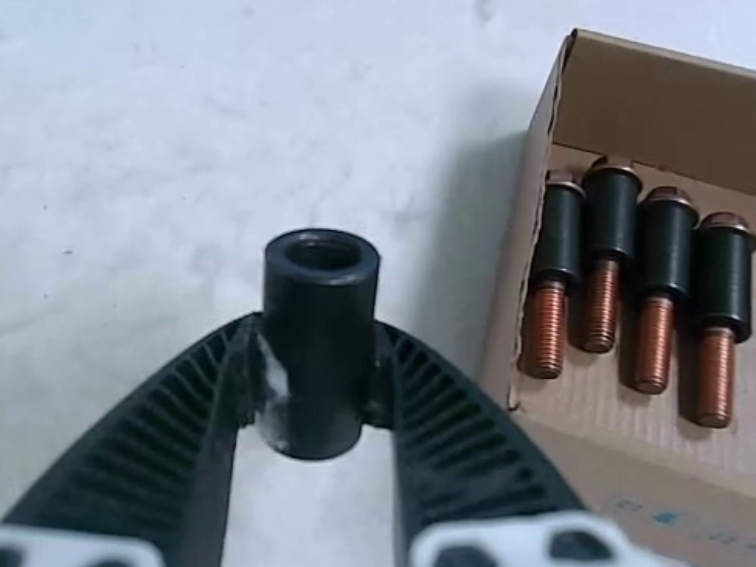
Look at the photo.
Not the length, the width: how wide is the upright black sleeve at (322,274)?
21 millimeters
